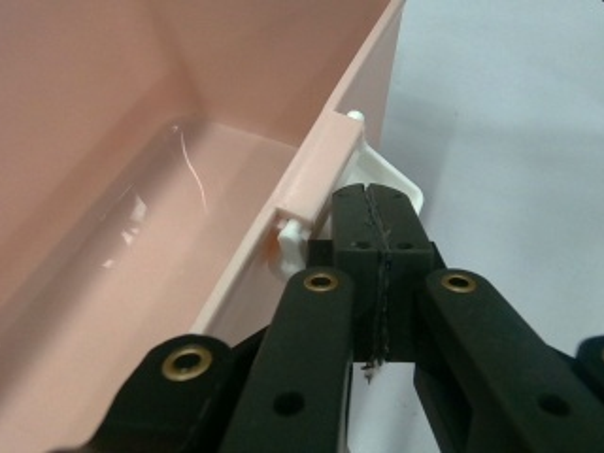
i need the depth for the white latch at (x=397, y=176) Roughly 10.8 cm.
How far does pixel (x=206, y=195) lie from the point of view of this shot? It's roughly 25.1 cm from the lens.
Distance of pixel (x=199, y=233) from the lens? Maybe 23.7 cm.
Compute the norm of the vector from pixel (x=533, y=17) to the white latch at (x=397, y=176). It comes to 33.7 cm.
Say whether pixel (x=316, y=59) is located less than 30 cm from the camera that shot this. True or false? True
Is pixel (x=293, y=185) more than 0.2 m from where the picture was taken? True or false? False
